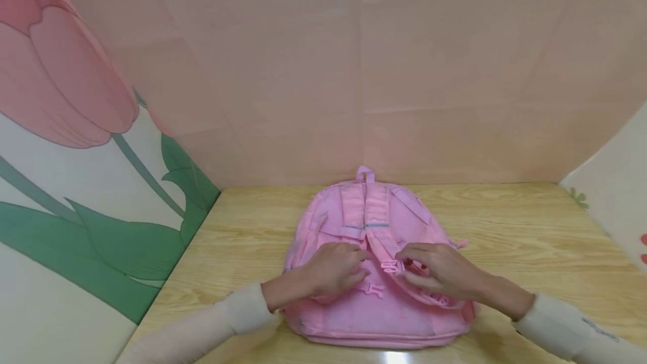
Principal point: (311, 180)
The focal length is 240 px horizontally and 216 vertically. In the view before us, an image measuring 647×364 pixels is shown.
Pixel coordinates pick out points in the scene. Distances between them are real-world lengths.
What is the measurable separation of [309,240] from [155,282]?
15.03 inches

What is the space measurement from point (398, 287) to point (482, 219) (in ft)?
1.025

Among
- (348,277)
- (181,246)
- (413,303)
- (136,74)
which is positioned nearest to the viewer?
(348,277)

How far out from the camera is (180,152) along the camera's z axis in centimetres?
67.5

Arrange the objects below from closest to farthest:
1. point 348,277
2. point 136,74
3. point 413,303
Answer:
1. point 348,277
2. point 413,303
3. point 136,74

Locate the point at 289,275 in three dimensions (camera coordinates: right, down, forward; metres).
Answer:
(-0.034, 0.166, 0.378)

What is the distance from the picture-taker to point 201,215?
0.753 m

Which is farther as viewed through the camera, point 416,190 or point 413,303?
point 416,190

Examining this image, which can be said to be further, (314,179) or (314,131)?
(314,179)

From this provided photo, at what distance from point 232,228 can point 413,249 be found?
0.493 meters

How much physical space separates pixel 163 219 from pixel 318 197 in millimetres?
1509

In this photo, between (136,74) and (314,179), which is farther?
(314,179)

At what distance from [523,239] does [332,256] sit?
46.1 centimetres

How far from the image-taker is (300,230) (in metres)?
0.608

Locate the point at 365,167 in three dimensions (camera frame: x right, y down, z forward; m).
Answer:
(0.154, -0.042, 0.669)

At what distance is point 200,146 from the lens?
68.5cm

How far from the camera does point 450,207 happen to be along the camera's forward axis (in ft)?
2.094

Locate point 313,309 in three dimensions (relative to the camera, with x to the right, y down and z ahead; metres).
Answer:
(0.005, 0.261, 0.441)

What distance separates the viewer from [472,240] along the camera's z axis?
21.65 inches

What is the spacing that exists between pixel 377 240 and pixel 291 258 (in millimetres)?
195

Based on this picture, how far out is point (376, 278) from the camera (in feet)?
1.562

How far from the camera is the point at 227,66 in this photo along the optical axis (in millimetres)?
522

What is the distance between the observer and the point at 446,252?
374mm
